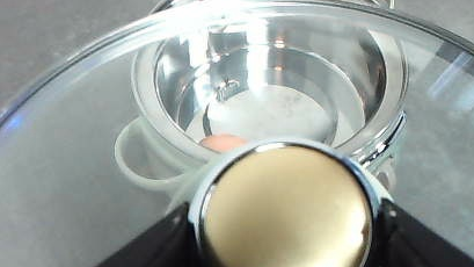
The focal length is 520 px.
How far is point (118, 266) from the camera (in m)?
0.10
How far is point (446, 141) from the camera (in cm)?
56.5
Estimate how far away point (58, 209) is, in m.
0.51
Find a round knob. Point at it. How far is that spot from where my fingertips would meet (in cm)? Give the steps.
Where the fingertips would meet: at (285, 217), depth ≈ 13.3 cm
Round knob: at (289, 217), depth ≈ 11.3 cm
Forward = object depth - fingertip depth = 11.3 - 13.3 = -2.0 cm
Right of the fingertips ≈ 0.1 cm
Down from the fingertips ≈ -0.4 cm
Distance = √(forward² + right² + down²) = √((-2.0)² + 0.1² + (-0.4)²) = 2.0 cm
